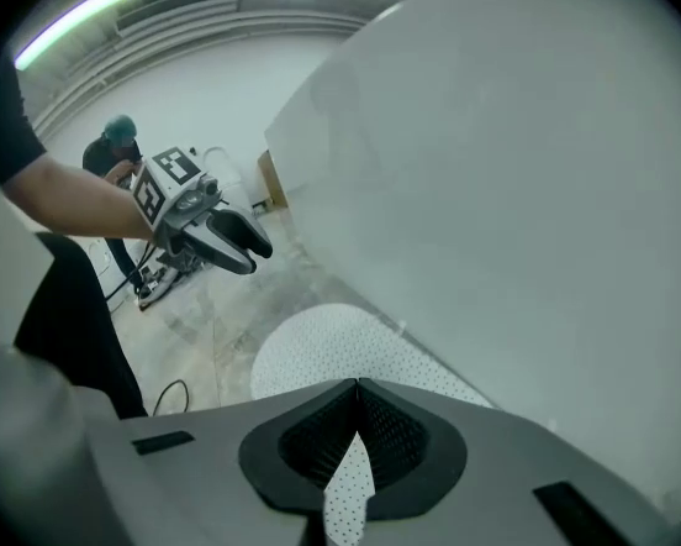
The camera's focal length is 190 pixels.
Prompt: Estimate how far the point at (247, 158) lies from the point at (210, 289) in the physical scene.
Options: 131.5 cm | 218.2 cm
Response: 218.2 cm

Prompt: Given the point at (313, 204) and the point at (431, 341), return the one closer to the camera.
Options: the point at (431, 341) | the point at (313, 204)
Response: the point at (431, 341)

Prompt: Could you tell me how far apart the point at (317, 177) and the point at (431, 341) really are?
Options: 73.1 cm | 50.5 cm
Response: 50.5 cm

Prompt: Distance of the point at (450, 264) from the lens?
Options: 50.5 cm | 13.2 cm | 25.8 cm
Response: 25.8 cm

Prompt: Find the distance between the point at (317, 177) and the camera.
Options: 17.1 cm | 34.2 cm | 24.2 cm | 48.4 cm
Response: 48.4 cm

Prompt: is the point at (247, 158) behind the point at (210, 289) depth-wise
Options: No | Yes
Response: Yes

Prompt: Can you estimate how far the point at (450, 264) is from the point at (392, 326)?
Options: 59.7 cm | 26.9 cm | 40.1 cm
Response: 26.9 cm

